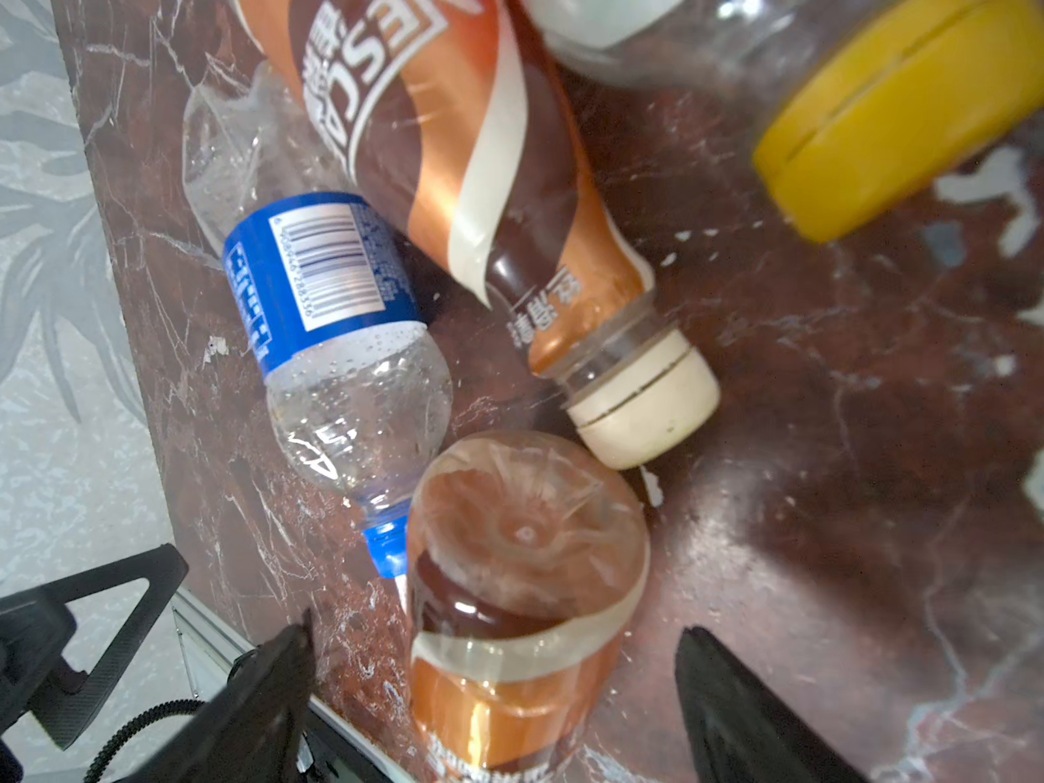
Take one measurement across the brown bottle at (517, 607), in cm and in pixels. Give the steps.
Actual span ≈ 4.8 cm
Edge pixels: (412, 607), (635, 607)
Apparent span = 635 - 412 = 223 px
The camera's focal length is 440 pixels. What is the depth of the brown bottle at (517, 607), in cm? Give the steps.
Distance from the camera = focal length * actual span / apparent span = 440 * 4.8 / 223 = 9.5 cm
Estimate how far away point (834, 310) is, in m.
0.094
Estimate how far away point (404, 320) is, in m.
0.142
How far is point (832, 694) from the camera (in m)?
0.108
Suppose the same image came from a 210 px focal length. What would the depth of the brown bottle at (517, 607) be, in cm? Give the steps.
Distance from the camera = focal length * actual span / apparent span = 210 * 4.8 / 223 = 4.5 cm
